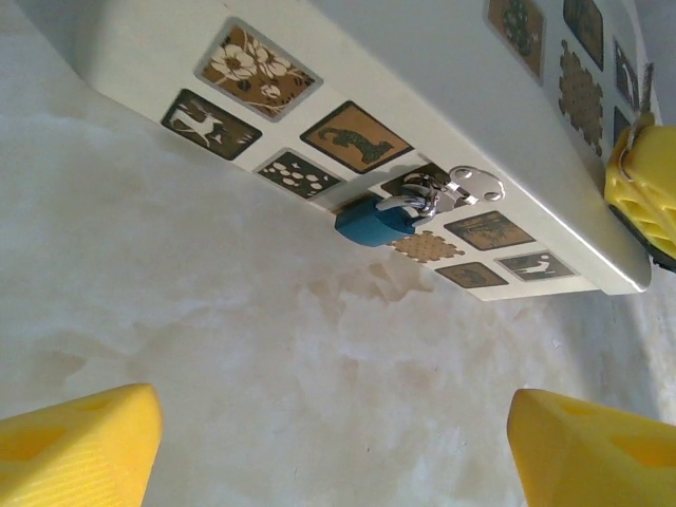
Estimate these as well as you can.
From the look of it, the blue padlock @ (375, 224) is 171 millimetres from the camera.
Comparing how far the spot at pixel (596, 203) and the cream box @ (423, 63) are from the camera, the nearer is the cream box @ (423, 63).
The depth of the spot at pixel (51, 58) is 132 millimetres.
